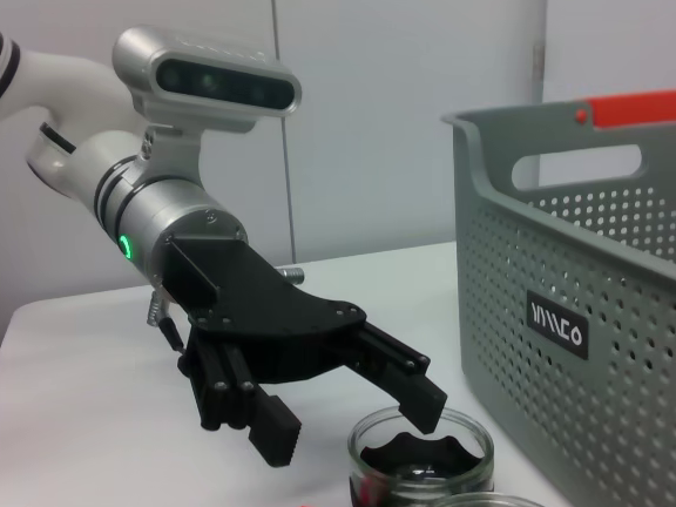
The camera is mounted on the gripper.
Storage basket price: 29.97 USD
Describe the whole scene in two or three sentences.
A robot arm with a two-fingered gripper and a camera mounted on it reaches over a white table. Near the gripper are round open-topped containers with dark contents visible in one, and a large perforated basket stands on the right. Pale panels form the background.

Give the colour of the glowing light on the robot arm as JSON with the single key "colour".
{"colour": "green"}

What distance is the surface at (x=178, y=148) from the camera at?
The estimated depth of the surface at (x=178, y=148) from the camera is 42.0 cm.

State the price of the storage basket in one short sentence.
The storage basket costs 29.97 USD.

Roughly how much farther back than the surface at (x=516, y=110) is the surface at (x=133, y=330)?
The extra depth of the surface at (x=133, y=330) over the surface at (x=516, y=110) is 13.7 cm.

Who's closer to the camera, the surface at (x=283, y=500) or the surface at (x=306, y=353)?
Checking the surface at (x=283, y=500) against the surface at (x=306, y=353), the one with less depth is the surface at (x=306, y=353).

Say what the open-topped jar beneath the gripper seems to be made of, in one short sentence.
The jar seems to be made of clear glass.

